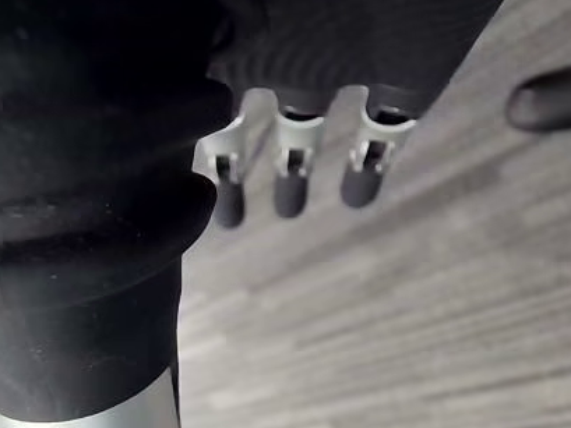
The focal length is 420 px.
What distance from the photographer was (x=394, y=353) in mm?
656

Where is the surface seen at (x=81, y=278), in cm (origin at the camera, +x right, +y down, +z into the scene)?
(-2.8, 0.9, 5.6)

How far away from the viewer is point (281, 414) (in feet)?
2.482

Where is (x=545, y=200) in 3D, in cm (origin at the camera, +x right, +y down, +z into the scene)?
(32.8, -1.5, 56.2)

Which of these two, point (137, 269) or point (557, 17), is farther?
point (557, 17)

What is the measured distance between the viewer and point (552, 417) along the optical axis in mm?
577

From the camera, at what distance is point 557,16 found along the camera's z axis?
0.540 meters

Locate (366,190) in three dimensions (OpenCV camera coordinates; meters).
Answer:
(0.034, -0.009, 0.183)

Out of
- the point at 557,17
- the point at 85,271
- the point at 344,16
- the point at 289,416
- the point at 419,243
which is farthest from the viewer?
the point at 289,416

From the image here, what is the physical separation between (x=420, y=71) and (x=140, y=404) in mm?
94

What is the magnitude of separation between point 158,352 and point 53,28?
0.177 ft

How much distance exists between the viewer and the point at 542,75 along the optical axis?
0.551 meters

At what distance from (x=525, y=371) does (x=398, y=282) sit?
207mm

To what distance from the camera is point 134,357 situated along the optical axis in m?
0.070

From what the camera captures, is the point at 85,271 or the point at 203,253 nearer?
the point at 85,271

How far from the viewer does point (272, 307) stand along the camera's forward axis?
74.0 cm

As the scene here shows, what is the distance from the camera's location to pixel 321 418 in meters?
0.722

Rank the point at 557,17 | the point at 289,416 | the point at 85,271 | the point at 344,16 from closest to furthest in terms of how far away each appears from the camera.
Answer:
the point at 85,271, the point at 344,16, the point at 557,17, the point at 289,416

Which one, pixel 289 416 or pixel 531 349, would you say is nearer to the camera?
pixel 531 349

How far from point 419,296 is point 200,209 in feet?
2.035

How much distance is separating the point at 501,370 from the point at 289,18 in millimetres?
657

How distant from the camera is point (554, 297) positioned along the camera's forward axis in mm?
568

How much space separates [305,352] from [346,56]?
68.8 cm
